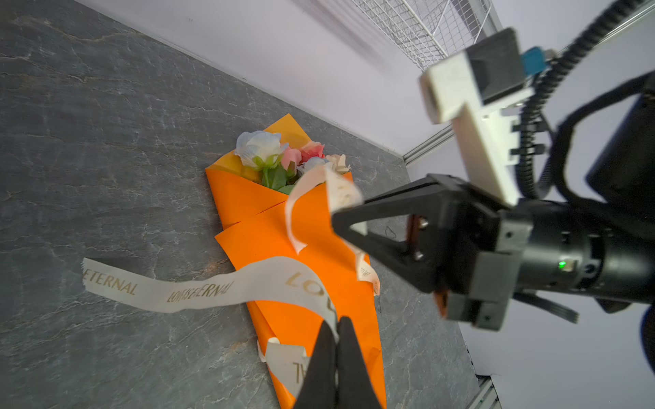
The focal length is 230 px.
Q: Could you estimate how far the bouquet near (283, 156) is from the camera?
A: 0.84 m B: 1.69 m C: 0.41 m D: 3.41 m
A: C: 0.41 m
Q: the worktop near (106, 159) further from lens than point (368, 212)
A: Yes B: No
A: A: Yes
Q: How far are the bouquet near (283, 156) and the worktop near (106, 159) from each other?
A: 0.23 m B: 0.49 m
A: A: 0.23 m
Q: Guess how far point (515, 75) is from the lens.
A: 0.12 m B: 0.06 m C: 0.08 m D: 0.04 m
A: A: 0.12 m
